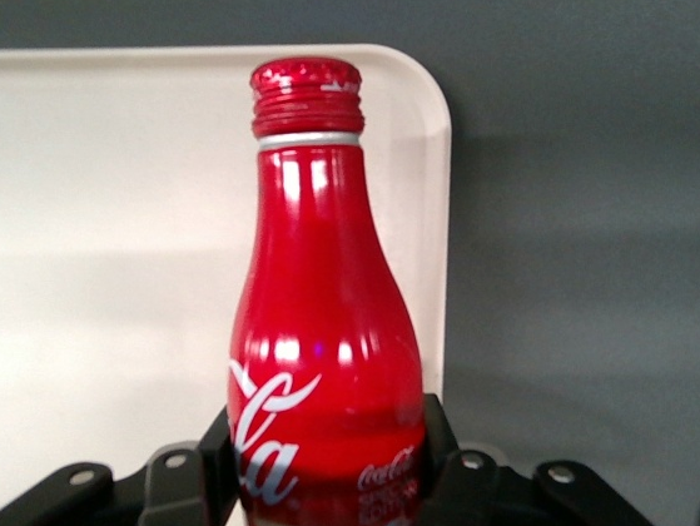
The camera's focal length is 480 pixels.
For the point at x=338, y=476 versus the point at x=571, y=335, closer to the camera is the point at x=338, y=476.
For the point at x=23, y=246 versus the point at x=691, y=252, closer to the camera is the point at x=691, y=252.
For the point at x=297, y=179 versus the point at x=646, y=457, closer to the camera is the point at x=297, y=179.
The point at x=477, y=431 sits 0.214m from the camera.
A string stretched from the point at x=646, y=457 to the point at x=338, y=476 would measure 0.168m.
